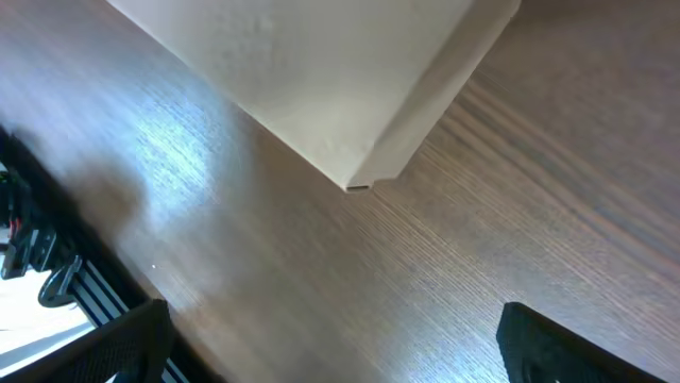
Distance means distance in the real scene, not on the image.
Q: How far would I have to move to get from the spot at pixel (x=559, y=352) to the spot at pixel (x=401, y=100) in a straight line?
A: 0.109 meters
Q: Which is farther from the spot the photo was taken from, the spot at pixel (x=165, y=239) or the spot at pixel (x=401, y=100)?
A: the spot at pixel (x=165, y=239)
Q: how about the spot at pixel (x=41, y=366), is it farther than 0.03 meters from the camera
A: yes
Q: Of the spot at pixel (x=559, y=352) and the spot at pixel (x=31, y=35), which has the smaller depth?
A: the spot at pixel (x=559, y=352)
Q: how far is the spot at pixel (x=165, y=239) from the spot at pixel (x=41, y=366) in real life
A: 0.321 meters
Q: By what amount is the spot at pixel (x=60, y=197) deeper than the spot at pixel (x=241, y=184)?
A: 0.109 meters
